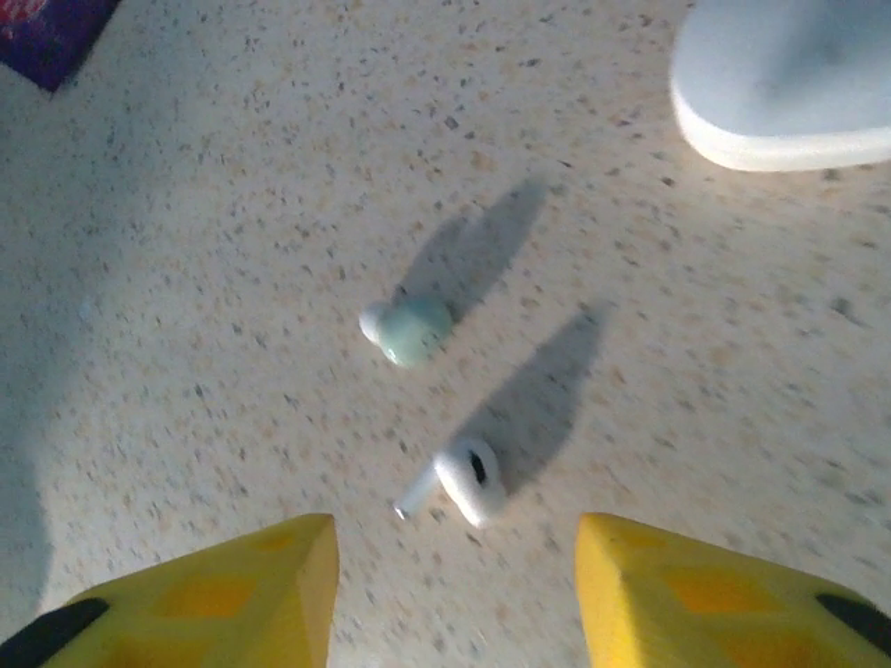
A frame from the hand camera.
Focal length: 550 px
TCP to the purple candy bag seen at (48, 35) along tool axis:
186 mm
the tiny white plastic earbud seen at (465, 466) distance from fingertips:
42 mm
the purple candy bag seen at (48, 35) left-right relation to gripper:
left
the purple candy bag seen at (48, 35) vertical alignment error from the gripper's centerline, hand camera:
up by 86 mm
